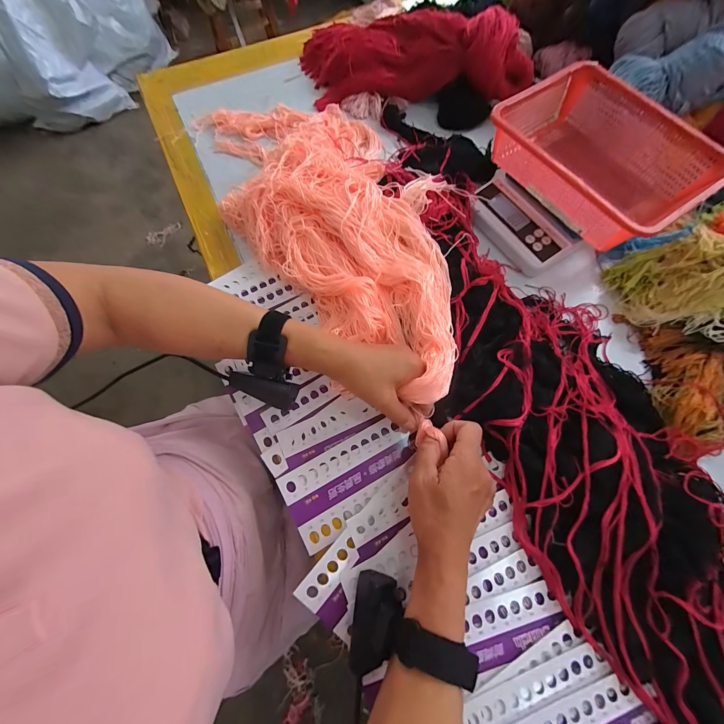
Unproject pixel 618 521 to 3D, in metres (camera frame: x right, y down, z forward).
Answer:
(0.248, 0.154, 0.296)

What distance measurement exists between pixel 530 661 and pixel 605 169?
63.0 centimetres

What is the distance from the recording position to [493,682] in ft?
0.932

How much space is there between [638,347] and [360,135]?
0.520 meters

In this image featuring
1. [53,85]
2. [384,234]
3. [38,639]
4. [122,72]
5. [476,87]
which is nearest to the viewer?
[38,639]

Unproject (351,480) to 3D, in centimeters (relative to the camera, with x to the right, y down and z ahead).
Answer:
(-1.2, 13.2, 34.4)

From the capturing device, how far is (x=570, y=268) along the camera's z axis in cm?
46.3

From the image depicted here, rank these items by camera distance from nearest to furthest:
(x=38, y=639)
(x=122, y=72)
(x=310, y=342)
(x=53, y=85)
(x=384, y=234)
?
(x=38, y=639), (x=310, y=342), (x=384, y=234), (x=53, y=85), (x=122, y=72)

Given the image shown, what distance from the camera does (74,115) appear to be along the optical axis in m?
1.426

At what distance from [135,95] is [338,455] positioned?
2.091 m

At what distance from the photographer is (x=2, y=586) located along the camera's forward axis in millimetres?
134

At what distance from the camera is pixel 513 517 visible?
1.082ft

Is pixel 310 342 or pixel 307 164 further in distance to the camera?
pixel 307 164

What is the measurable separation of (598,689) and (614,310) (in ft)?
1.364

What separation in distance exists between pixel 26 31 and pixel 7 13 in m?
0.051

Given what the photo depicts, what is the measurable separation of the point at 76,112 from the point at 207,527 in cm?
210.4

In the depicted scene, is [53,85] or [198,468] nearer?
[198,468]

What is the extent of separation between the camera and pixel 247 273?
429 mm

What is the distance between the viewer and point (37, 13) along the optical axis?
3.661ft

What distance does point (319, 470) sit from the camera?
1.134ft

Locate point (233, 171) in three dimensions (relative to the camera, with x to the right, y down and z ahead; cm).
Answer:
(-21.5, -31.9, 51.4)

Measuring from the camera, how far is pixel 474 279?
1.296 ft
